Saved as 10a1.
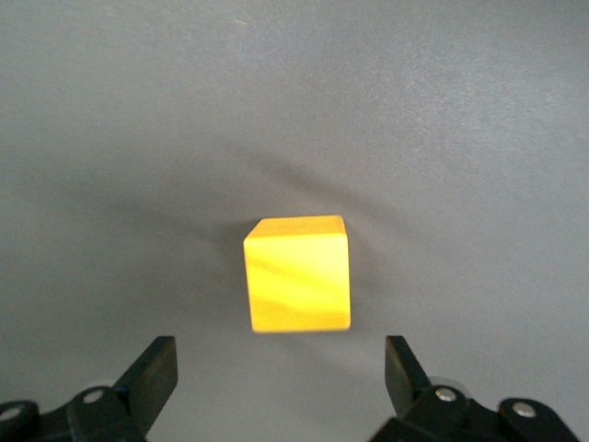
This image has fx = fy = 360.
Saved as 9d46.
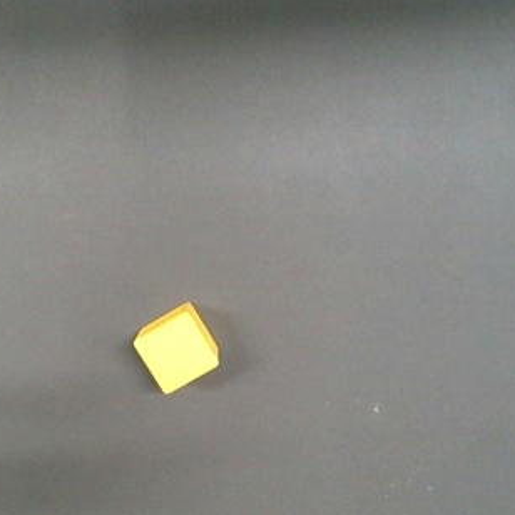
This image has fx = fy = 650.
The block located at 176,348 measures 6.0cm across.
